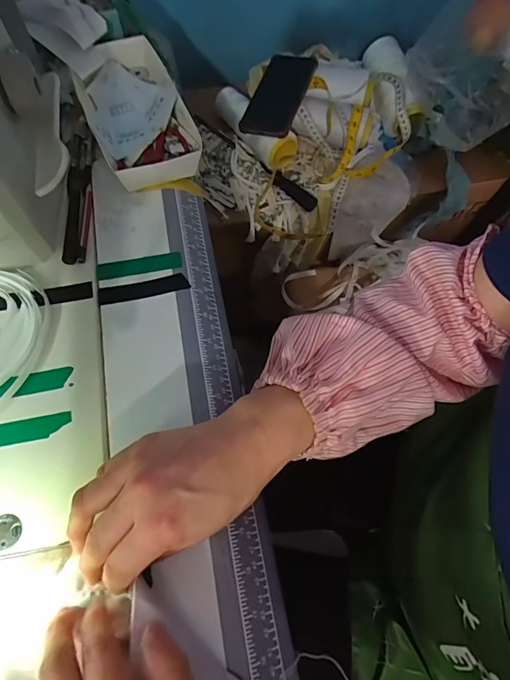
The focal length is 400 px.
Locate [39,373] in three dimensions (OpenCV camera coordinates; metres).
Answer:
(-0.175, 0.027, 0.325)

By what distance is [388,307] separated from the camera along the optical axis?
1.011ft

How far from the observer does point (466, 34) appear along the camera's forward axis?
529mm

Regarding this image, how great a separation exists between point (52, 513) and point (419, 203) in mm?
660

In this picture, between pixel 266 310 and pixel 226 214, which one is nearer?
pixel 226 214

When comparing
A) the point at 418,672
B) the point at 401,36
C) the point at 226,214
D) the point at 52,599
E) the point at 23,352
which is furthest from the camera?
the point at 401,36

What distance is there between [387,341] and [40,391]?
0.269m

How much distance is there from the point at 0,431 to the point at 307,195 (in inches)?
19.94

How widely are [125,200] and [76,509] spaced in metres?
0.289

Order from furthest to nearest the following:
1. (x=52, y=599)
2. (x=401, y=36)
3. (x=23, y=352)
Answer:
1. (x=401, y=36)
2. (x=23, y=352)
3. (x=52, y=599)

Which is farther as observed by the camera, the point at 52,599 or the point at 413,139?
the point at 413,139

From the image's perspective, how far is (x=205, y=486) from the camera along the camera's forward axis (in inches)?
9.25

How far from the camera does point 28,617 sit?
25.4 cm

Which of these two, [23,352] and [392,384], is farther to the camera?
[23,352]

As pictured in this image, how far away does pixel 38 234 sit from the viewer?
0.339m

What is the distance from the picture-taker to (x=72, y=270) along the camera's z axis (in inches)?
14.35

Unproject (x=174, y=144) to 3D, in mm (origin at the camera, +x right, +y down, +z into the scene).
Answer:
(-82, -200, 410)

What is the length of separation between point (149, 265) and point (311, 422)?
0.683 ft

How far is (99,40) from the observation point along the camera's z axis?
0.440 m

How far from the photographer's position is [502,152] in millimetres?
628

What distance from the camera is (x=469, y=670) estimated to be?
307 mm

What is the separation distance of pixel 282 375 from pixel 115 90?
0.392m

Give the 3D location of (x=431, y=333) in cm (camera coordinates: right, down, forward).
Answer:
(12.9, -0.5, 29.3)
